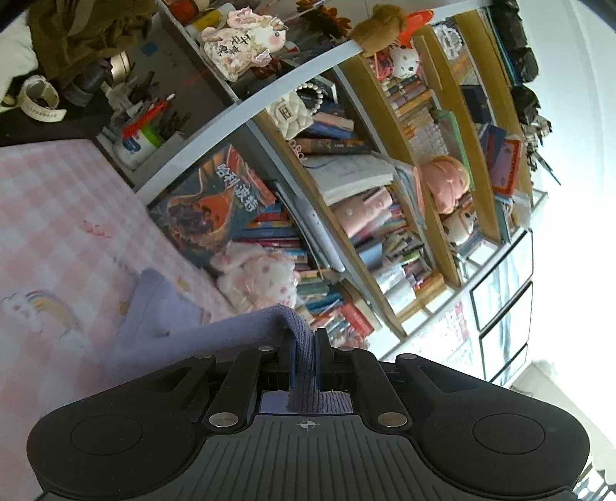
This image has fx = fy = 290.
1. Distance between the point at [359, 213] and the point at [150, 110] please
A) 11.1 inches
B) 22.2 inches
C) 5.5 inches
B
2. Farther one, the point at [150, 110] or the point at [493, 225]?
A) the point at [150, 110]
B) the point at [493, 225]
B
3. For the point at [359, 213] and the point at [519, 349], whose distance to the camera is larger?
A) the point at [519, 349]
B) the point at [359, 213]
A
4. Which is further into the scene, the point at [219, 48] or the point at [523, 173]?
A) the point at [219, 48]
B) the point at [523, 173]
B
